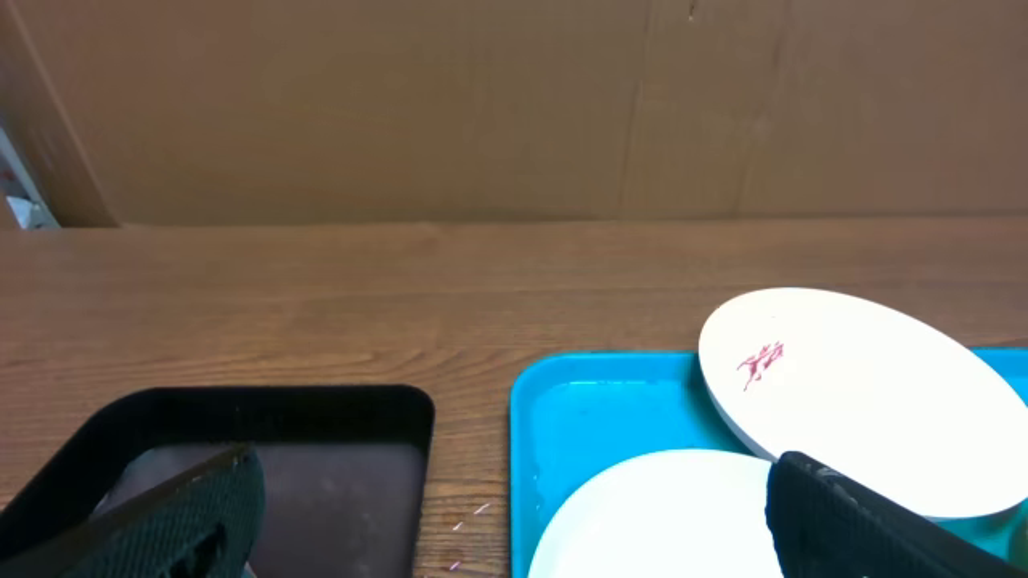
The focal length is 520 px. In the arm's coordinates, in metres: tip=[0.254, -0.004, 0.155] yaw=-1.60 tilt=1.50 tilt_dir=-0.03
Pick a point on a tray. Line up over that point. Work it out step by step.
Tray: at (587, 419)
Spot straight below the gripper: below the image
Gap right in the image ≈ 0.049 m
Gap up in the image ≈ 0.181 m
Image right, in the arm's axes = (cos(yaw), sin(yaw)) = (cos(-1.60), sin(-1.60)) = (-0.029, -1.000)
Image up, in the arm's axes = (-sin(yaw), cos(yaw)) = (1.000, -0.029)
Move = gap right × image right + gap up × image up = 0.049 × (-0.029, -1.000) + 0.181 × (1.000, -0.029) = (0.180, -0.054) m
Target = tip + move = (0.254, -0.004) + (0.180, -0.054) = (0.434, -0.058) m
Distance to move = √(0.180² + (-0.054)²) = 0.188 m
Lined up already (within 0.02 m)? 0.188 ≥ 0.02, so no
